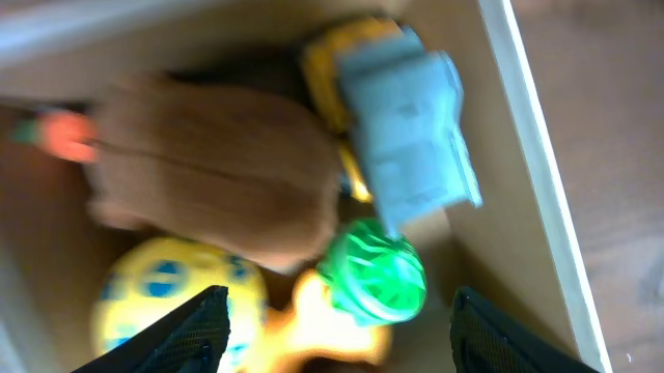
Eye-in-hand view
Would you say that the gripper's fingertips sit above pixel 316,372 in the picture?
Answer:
Yes.
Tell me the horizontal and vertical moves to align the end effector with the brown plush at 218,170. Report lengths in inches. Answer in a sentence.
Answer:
Relative to where the gripper currently aims, the brown plush at 218,170 lies 2 in to the left and 1 in up.
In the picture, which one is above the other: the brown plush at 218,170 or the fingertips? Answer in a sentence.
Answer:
The brown plush at 218,170 appears above the fingertips in the picture.
